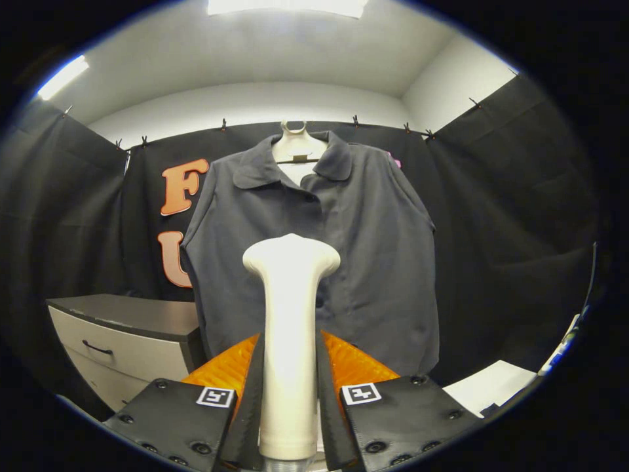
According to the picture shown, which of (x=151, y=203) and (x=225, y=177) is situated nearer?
(x=225, y=177)

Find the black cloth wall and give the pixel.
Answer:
[494, 216]

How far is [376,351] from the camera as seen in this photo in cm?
30.5

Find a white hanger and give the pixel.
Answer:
(294, 145)

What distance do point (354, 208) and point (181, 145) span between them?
122.4 centimetres

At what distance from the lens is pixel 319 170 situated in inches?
15.33

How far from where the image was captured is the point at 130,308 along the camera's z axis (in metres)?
0.386

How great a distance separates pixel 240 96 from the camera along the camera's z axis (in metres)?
1.625

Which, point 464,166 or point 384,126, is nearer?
point 464,166

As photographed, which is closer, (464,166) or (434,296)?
(434,296)

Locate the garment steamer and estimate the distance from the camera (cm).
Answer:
(289, 328), 11.4 cm

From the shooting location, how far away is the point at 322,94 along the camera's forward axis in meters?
1.814

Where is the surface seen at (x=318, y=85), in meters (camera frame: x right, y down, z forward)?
(0.117, -1.960, 1.856)

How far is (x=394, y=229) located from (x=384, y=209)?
0.047 meters

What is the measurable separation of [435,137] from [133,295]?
2293mm

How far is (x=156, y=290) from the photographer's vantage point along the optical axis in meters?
0.886

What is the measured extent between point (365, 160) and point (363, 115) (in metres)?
1.920

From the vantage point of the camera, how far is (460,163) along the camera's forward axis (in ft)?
3.438

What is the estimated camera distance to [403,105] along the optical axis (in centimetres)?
204.2

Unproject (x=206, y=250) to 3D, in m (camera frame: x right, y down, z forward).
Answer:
(-0.179, 0.026, 0.326)
